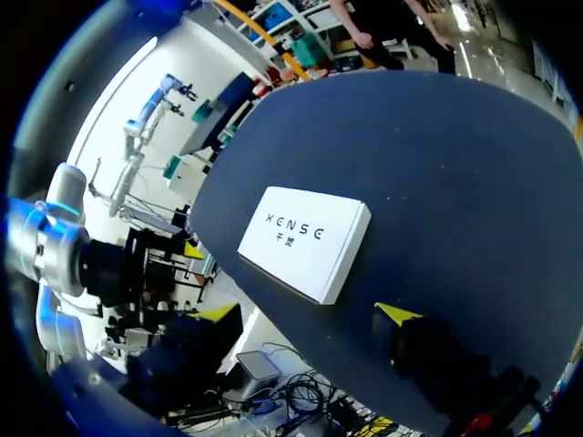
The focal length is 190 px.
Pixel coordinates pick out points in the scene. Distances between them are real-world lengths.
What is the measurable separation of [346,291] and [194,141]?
5.906 ft

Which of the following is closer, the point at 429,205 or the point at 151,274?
the point at 429,205

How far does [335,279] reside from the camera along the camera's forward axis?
236 mm

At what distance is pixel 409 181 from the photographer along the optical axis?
0.824 ft

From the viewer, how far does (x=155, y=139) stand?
1885 millimetres

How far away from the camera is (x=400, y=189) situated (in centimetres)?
25.6

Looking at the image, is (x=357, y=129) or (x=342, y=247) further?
(x=357, y=129)

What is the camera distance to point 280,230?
30.6cm

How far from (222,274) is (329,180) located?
1686 millimetres

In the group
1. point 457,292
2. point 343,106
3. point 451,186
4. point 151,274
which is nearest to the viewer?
point 457,292

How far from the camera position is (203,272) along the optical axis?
1.635 metres

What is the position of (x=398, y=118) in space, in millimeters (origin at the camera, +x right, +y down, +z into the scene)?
(186, -226, 294)

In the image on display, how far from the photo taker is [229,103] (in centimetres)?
108.2

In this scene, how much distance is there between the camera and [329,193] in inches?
12.93

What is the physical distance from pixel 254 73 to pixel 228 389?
4.259 meters

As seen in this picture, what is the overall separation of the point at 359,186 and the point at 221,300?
1713 mm

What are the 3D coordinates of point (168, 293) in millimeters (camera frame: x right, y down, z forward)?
(-2029, 906, 2227)

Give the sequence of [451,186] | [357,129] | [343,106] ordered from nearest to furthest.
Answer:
[451,186] < [357,129] < [343,106]

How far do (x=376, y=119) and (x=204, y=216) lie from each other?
599 mm

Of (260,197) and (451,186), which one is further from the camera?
(260,197)

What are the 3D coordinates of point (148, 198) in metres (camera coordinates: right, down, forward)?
(-2.376, -0.534, 2.140)

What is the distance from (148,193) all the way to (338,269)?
122.78 inches

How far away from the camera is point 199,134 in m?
1.362
